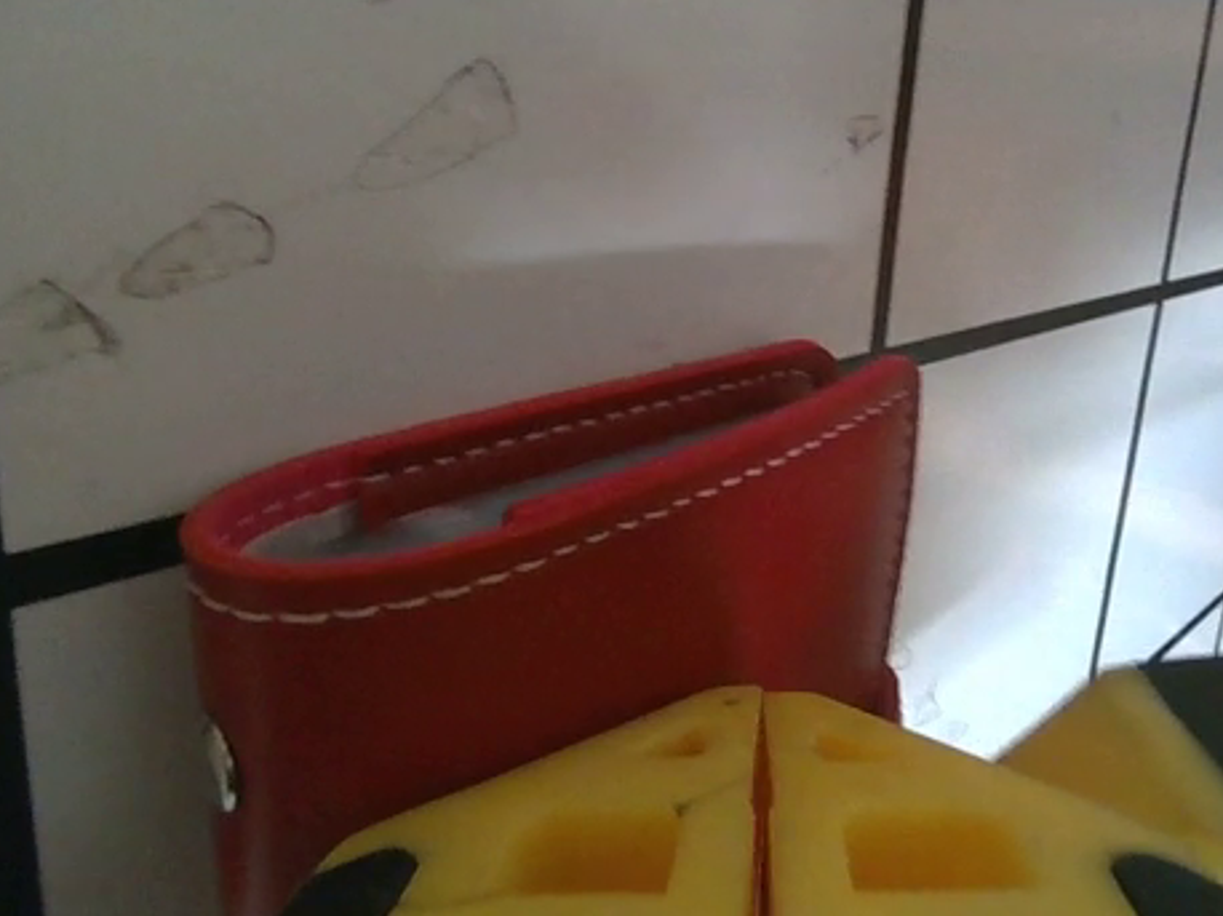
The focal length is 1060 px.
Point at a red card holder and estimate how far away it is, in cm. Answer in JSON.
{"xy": [719, 548], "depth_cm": 9.2}
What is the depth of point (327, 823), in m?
0.075
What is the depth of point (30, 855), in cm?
7.3
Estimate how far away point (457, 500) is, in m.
0.092
